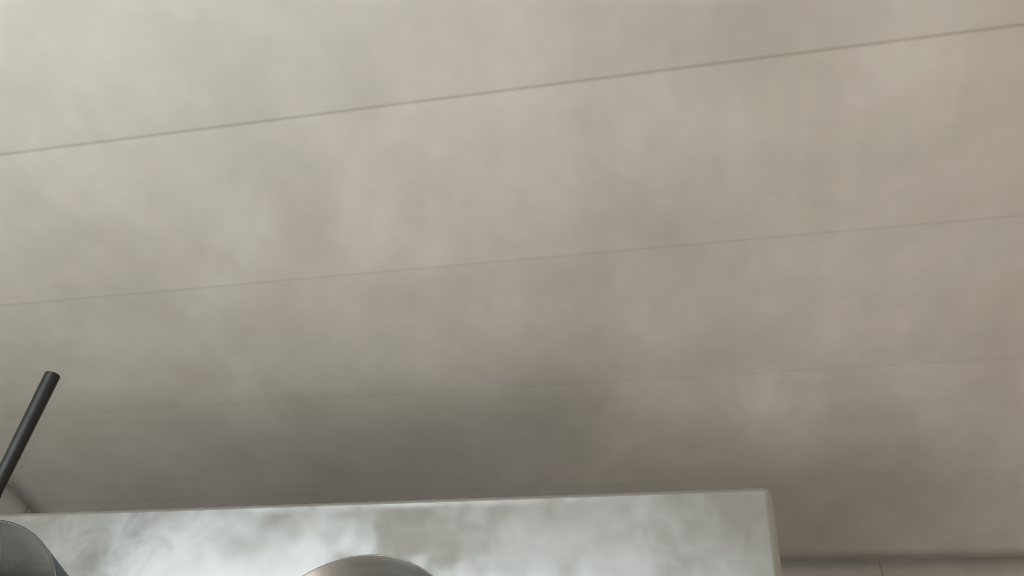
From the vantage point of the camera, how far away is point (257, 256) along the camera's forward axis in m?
1.489

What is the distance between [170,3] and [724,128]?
2.459 feet

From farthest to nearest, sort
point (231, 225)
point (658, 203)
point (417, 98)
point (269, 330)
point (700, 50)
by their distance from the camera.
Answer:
point (269, 330) > point (231, 225) > point (658, 203) > point (417, 98) > point (700, 50)

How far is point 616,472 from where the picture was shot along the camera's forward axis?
1.794 meters

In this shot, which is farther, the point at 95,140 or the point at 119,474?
the point at 119,474

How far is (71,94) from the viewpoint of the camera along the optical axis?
51.46 inches

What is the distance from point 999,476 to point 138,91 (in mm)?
1604

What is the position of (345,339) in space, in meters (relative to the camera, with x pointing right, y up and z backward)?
(-0.291, -0.090, -1.606)

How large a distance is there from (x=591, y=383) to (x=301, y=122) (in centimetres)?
67.7

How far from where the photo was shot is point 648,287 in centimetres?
145.4

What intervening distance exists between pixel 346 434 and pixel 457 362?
1.070 ft

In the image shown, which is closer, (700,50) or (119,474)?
(700,50)

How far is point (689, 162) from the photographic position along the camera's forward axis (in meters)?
1.285

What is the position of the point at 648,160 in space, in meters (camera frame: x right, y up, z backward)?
(0.192, 0.179, -1.290)

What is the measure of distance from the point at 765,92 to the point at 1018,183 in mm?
384

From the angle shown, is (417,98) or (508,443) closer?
(417,98)

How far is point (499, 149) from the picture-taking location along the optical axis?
4.268 feet

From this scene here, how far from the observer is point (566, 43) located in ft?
3.868

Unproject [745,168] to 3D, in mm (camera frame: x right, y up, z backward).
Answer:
(326, 167, -1283)

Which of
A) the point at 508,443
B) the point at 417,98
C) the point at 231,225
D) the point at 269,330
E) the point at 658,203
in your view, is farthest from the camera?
the point at 508,443

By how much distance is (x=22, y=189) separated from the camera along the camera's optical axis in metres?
1.439

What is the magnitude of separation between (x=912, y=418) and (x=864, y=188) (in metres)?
0.528

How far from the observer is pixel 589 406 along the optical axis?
65.60 inches
